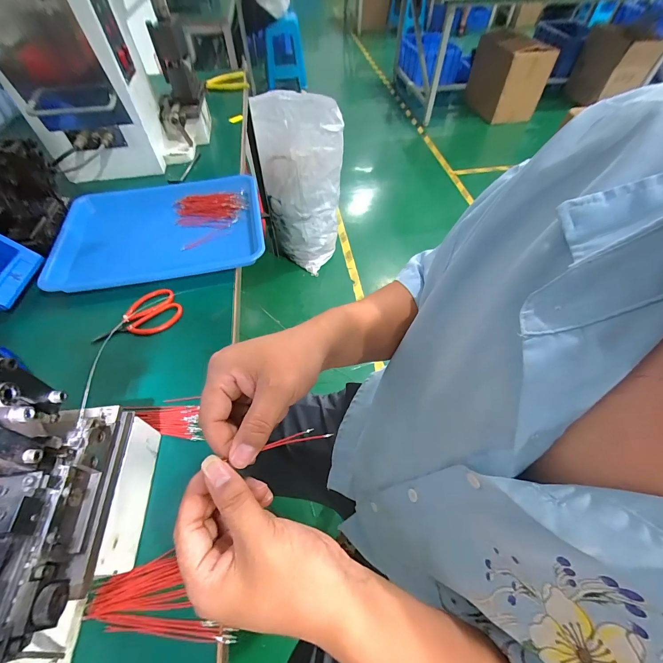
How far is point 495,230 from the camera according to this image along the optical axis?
0.250m

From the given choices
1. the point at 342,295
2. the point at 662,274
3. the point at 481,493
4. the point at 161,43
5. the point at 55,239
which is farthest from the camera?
the point at 342,295

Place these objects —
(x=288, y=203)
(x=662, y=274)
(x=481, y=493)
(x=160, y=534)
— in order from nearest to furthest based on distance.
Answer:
(x=662, y=274), (x=481, y=493), (x=160, y=534), (x=288, y=203)

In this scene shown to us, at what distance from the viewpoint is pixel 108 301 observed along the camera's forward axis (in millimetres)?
482

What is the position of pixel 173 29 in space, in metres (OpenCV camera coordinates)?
(-0.310, -0.593, 0.632)

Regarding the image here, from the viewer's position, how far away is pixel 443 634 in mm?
223

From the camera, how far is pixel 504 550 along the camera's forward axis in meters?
0.225

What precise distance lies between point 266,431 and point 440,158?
2.378 metres

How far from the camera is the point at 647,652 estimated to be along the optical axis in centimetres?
15.8

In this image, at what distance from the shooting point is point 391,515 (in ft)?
1.146

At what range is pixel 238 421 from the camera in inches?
10.18

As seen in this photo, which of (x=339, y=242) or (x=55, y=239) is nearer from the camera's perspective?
(x=55, y=239)

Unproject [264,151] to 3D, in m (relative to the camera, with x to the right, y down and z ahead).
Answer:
(-0.242, -0.650, 1.163)

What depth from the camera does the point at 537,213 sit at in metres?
0.222

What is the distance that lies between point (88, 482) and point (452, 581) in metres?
0.305

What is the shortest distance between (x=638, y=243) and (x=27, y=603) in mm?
384

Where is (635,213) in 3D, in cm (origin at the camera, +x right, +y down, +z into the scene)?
(16.6, -6.5, 17.6)

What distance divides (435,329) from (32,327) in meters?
0.550

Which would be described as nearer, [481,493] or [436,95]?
[481,493]

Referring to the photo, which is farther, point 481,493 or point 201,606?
point 481,493

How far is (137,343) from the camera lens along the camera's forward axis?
1.406ft

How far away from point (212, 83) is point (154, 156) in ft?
1.440
